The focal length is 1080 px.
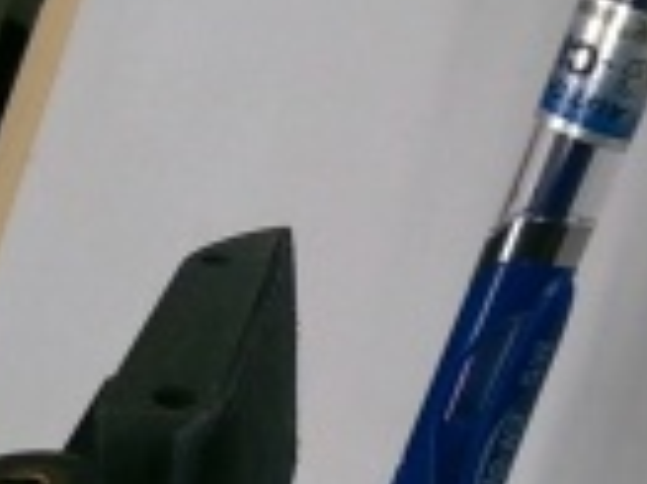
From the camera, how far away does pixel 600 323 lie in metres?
0.203

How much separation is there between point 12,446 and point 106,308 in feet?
0.195

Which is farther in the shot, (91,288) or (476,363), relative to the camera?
(91,288)

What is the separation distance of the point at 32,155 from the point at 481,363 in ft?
1.072

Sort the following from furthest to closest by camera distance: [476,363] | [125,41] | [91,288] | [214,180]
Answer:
[125,41], [91,288], [214,180], [476,363]

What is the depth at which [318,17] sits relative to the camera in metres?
0.311

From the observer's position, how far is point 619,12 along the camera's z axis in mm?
117

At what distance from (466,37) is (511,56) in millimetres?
18

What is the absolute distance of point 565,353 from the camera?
207 millimetres

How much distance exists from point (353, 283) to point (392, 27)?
0.233ft

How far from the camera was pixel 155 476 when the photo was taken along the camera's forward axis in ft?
0.252

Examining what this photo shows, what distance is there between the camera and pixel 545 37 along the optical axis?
241 mm

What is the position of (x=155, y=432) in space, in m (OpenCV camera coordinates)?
(-0.012, 0.014, 0.077)

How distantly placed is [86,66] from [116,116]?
4.2 cm

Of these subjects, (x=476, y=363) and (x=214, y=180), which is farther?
(x=214, y=180)

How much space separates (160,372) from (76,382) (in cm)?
26.9

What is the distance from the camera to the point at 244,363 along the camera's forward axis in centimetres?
8.8

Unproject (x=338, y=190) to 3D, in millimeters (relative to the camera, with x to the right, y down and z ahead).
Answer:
(4, -13, 278)

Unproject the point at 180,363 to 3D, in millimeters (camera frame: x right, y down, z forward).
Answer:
(-11, 10, 86)

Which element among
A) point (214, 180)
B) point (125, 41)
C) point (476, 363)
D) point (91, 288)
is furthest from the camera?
point (125, 41)

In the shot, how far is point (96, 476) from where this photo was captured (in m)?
0.075

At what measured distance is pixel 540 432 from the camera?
0.205 metres

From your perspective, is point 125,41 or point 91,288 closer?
point 91,288
